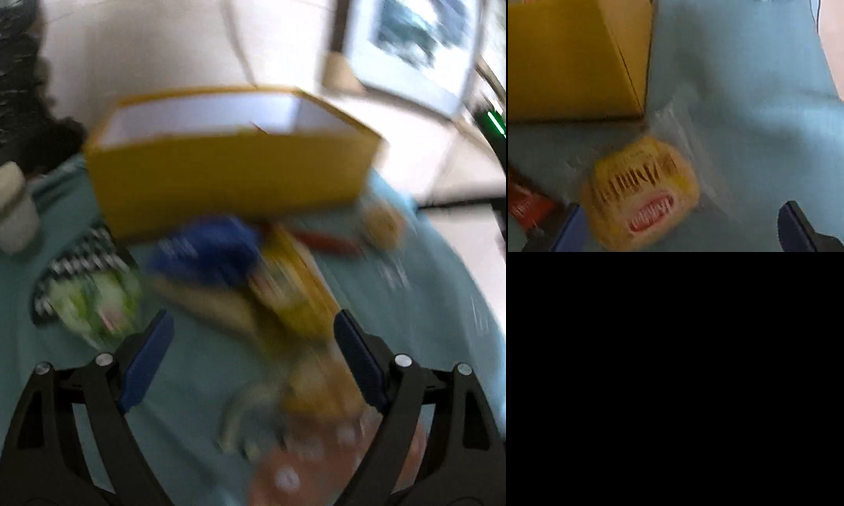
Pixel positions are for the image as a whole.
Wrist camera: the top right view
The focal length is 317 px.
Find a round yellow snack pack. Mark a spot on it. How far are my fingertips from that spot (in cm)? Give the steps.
Where the fingertips would meet: pixel (688, 212), depth ~ 12.9 cm
Round yellow snack pack: pixel (642, 200), depth ~ 16.1 cm
Ahead = object depth - fingertip depth = 16.1 - 12.9 = 3.2 cm
Right of the fingertips ~ -2.3 cm
Down from the fingertips ~ 0.3 cm
Total distance = sqrt(ahead**2 + right**2 + down**2) = sqrt(3.2**2 + (-2.3)**2 + 0.3**2) = 4.0 cm
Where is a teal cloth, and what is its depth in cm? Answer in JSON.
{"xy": [740, 97], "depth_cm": 22.5}
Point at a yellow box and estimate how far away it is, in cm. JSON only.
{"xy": [508, 57], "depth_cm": 14.9}
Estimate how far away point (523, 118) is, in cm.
21.2
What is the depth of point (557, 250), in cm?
8.1
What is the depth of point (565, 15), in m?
0.125
